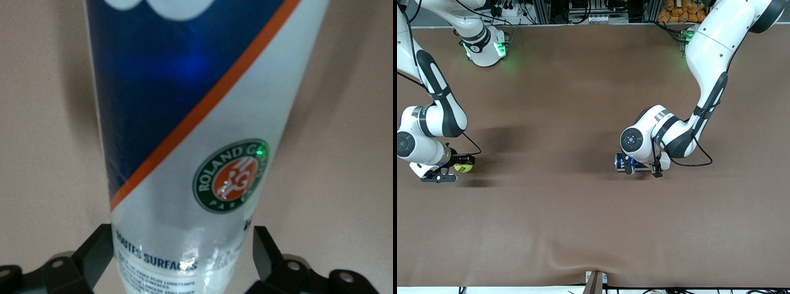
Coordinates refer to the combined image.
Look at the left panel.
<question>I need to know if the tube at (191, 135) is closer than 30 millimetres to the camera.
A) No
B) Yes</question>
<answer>A)</answer>
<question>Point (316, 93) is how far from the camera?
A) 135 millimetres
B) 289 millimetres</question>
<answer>A)</answer>
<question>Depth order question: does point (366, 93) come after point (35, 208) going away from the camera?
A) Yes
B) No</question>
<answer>B)</answer>
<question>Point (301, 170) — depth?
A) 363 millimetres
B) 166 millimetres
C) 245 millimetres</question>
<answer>B)</answer>
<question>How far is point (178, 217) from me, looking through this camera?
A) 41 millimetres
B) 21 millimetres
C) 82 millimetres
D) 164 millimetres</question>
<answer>C)</answer>
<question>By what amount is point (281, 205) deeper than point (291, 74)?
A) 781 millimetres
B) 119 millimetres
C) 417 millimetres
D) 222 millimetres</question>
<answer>B)</answer>
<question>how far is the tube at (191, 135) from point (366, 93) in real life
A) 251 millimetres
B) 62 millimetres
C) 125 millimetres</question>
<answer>C)</answer>
